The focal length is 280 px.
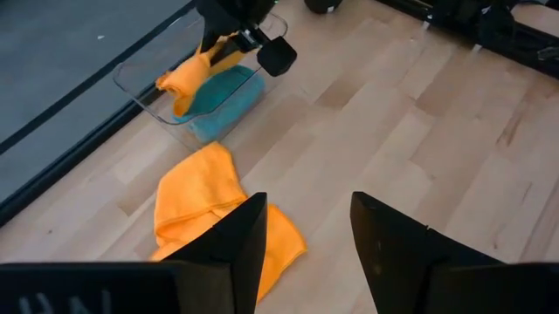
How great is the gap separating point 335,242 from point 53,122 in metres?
1.960

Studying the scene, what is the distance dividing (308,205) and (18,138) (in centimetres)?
200.9

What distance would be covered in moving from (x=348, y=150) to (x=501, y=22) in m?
0.390

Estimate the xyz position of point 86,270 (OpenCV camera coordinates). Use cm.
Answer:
(-2.5, 1.4, 3.5)

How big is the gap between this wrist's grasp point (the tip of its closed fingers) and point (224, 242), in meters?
0.048

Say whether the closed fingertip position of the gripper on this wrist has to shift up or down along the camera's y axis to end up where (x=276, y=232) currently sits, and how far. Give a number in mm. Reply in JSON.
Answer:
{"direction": "down", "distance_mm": 85}

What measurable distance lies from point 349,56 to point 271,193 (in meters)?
0.316

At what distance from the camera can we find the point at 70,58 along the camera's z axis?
190.7 cm

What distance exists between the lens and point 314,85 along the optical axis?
52.7 centimetres

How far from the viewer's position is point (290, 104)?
1.682 ft

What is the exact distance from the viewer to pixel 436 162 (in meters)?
0.446

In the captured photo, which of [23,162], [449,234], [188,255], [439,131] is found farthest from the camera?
[23,162]

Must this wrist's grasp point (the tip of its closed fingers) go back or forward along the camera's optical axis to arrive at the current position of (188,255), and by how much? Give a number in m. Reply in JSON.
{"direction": "back", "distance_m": 0.048}

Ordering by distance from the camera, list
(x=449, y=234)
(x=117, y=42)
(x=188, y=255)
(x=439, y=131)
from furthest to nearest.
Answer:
(x=117, y=42)
(x=439, y=131)
(x=449, y=234)
(x=188, y=255)

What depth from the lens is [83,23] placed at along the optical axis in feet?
6.726

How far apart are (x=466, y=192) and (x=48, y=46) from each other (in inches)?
102.47

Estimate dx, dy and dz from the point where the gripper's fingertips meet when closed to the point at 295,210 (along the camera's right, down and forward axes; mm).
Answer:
(11, 57, 318)

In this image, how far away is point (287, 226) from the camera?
1.341 feet

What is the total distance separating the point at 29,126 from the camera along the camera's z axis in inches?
65.94

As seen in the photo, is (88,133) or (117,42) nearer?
(88,133)

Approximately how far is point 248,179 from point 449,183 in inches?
12.25

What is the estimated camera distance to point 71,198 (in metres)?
0.455

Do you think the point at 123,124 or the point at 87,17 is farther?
the point at 87,17

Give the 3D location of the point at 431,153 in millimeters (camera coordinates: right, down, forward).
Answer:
(242, -10, 454)

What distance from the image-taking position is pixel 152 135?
500 mm

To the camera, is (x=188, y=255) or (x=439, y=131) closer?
(x=188, y=255)

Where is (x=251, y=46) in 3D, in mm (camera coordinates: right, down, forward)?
(-41, -151, 374)
